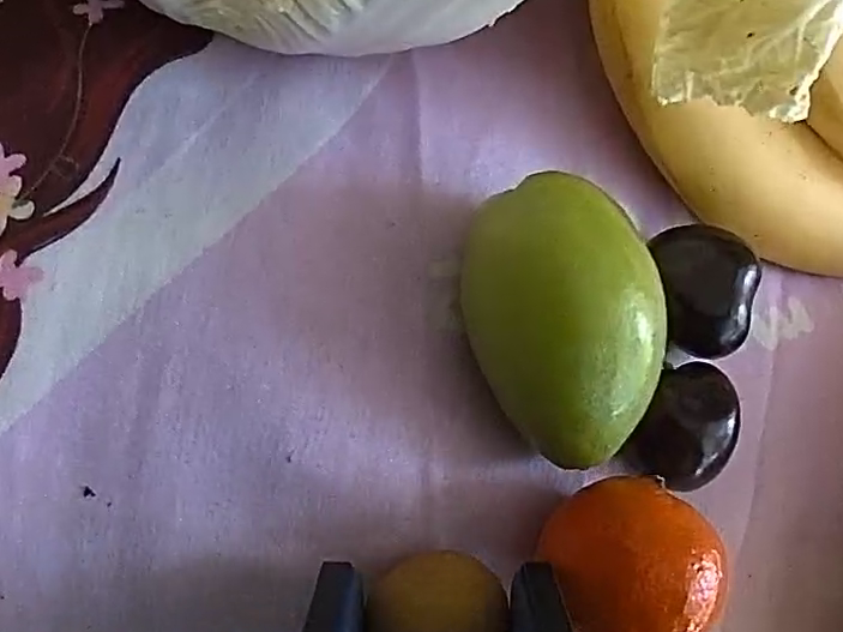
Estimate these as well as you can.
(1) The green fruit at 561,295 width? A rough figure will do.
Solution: I'd put it at 4 centimeters.
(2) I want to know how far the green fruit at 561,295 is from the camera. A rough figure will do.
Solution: 12 centimeters.
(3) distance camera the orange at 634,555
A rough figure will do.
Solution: Close to 12 centimeters.
